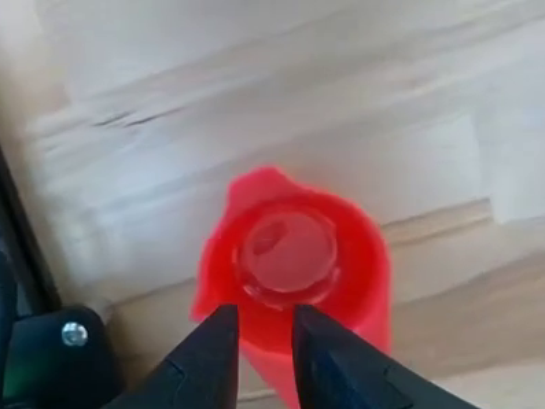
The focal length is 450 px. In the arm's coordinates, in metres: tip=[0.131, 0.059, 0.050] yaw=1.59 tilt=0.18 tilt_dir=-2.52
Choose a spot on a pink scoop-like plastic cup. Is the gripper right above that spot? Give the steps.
Pink scoop-like plastic cup: pixel (297, 265)
Spot straight below the gripper: (273, 272)
Error right in the image ≈ 0.008 m
Error up in the image ≈ 0.002 m
Image right, in the arm's axes = (cos(yaw), sin(yaw)) = (cos(1.59), sin(1.59)) = (-0.019, 1.000)
Image up, in the arm's axes = (-sin(yaw), cos(yaw)) = (-1.000, -0.019)
Move = error right · image right + error up · image up = 0.008 · (-0.019, 1.000) + 0.002 · (-1.000, -0.019) = (-0.002, 0.008) m
New position = tip + move = (0.131, 0.059) + (-0.002, 0.008) = (0.129, 0.067) m
Distance to move = √((-0.002)² + 0.008²) = 0.008 m
Lined up (within 0.02 m)? 0.008 < 0.02, so yes
